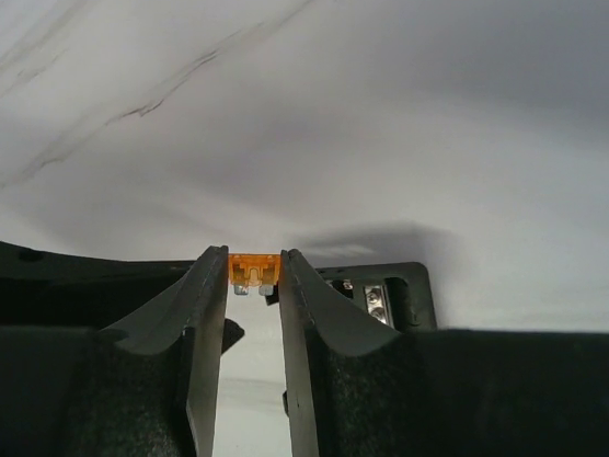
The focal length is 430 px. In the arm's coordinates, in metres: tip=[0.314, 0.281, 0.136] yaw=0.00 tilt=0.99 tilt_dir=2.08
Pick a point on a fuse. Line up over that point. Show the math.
Fuse: at (252, 271)
Spot straight below the gripper: (246, 257)
Error right in the image ≈ 0.002 m
Error up in the image ≈ -0.005 m
Image right, in the arm's axes = (cos(yaw), sin(yaw)) = (cos(0.00), sin(0.00)) = (1.000, 0.000)
Image up, in the arm's axes = (-sin(yaw), cos(yaw)) = (0.000, 1.000)
Move = error right × image right + error up × image up = 0.002 × (1.000, 0.000) + (-0.005) × (0.000, 1.000) = (0.002, -0.005) m
Goal = tip + move = (0.314, 0.281) + (0.002, -0.005) = (0.316, 0.276) m
Length of the move = √(0.002² + (-0.005)²) = 0.005 m
Lined up already (within 0.02 m)? 0.005 < 0.02, so yes
